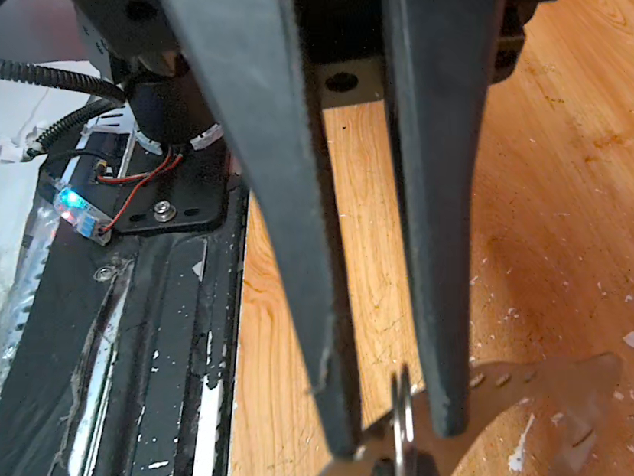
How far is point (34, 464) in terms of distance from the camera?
28.3 cm

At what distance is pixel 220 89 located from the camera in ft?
0.24

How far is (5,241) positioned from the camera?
0.38 meters

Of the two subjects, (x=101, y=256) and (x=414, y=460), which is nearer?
(x=414, y=460)

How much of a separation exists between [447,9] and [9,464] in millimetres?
299

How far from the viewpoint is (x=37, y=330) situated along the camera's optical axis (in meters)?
0.33

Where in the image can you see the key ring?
(528, 381)

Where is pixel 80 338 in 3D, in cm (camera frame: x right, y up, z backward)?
(-12.9, -5.1, -32.3)

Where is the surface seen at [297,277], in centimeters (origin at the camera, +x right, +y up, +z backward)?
(-0.2, -0.5, -7.5)

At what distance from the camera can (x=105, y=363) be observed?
1.025 feet

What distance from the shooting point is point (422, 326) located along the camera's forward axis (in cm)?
7.7

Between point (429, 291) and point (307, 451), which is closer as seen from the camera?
point (429, 291)

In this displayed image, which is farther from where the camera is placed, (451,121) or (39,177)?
(39,177)

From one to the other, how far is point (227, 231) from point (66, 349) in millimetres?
108

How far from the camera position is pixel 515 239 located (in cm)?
32.9

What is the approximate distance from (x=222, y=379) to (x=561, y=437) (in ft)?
0.59

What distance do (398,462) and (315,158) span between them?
5.2cm

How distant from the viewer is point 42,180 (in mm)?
406
